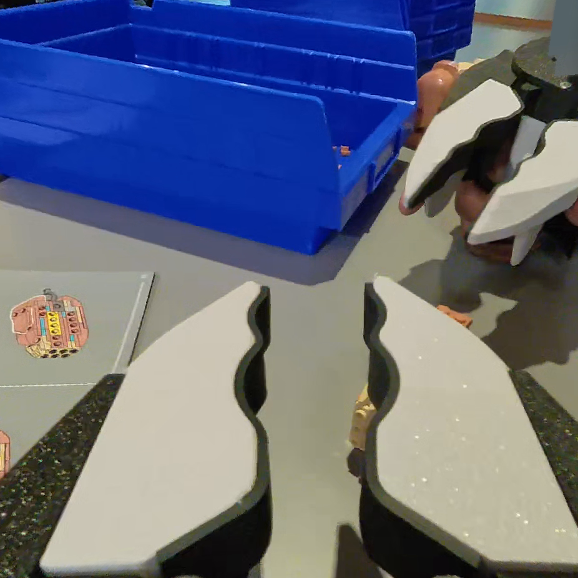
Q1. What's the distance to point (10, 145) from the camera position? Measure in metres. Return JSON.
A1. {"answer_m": 0.384}

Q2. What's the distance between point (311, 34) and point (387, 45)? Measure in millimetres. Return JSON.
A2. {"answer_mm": 68}

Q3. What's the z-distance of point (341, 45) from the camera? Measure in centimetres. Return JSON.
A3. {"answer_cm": 44.0}

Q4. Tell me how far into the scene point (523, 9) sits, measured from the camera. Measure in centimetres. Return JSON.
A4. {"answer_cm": 172.5}

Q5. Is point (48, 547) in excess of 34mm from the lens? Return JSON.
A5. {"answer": true}

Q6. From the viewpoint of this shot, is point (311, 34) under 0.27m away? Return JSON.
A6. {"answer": false}

